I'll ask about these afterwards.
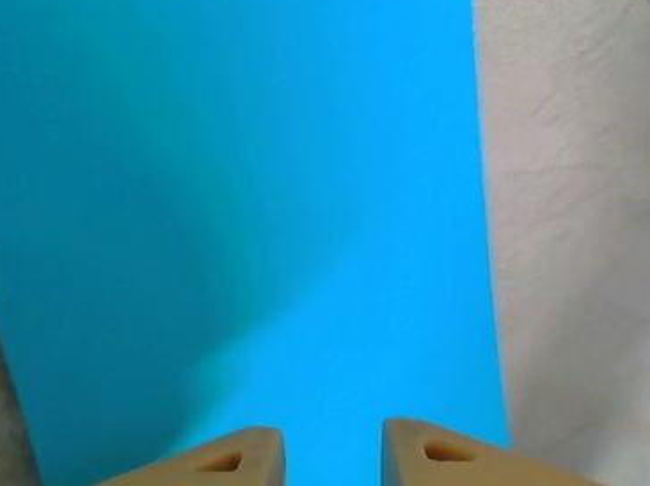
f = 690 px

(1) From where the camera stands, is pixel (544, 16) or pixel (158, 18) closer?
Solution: pixel (158, 18)
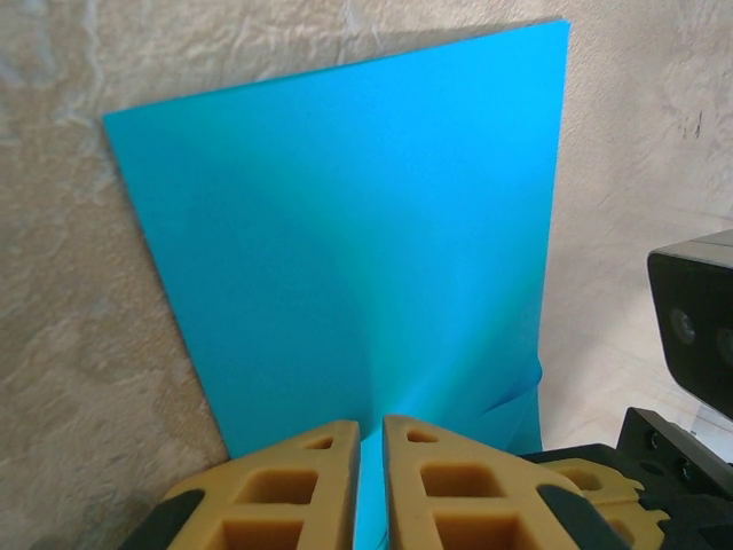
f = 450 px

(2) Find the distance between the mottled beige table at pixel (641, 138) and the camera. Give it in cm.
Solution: Estimated at 14.9 cm.
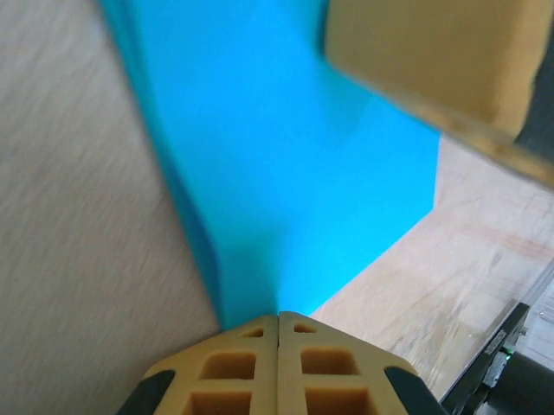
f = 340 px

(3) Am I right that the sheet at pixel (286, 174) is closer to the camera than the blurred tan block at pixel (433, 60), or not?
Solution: no
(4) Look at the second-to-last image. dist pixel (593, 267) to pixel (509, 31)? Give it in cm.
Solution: Looks like 9.9 cm.
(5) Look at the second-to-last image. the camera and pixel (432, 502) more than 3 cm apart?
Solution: yes
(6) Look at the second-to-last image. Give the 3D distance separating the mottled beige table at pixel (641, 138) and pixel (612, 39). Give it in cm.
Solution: About 4.7 cm apart.
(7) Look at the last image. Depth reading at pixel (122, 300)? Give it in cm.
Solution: Looks like 6.2 cm.
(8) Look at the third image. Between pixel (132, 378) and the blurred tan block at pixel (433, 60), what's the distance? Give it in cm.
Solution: It's about 8.2 cm.
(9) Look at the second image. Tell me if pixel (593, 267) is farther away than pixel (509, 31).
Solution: yes
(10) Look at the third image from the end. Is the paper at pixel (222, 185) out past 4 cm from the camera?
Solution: yes
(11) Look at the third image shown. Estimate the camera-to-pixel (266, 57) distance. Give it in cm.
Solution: It's roughly 6.5 cm from the lens.
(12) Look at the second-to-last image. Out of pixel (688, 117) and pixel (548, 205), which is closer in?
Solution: Pixel (548, 205) sits closer.
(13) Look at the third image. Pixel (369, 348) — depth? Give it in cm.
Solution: Around 7.0 cm.
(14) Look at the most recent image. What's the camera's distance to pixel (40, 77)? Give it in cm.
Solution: Looks like 4.4 cm.
